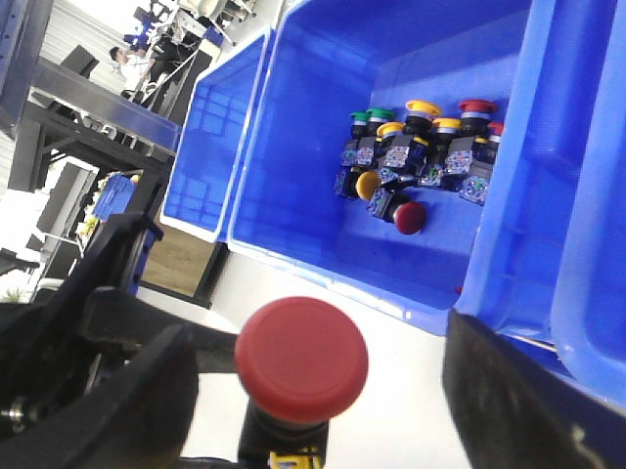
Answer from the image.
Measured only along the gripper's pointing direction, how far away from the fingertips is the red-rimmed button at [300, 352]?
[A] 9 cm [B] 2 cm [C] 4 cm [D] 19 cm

B

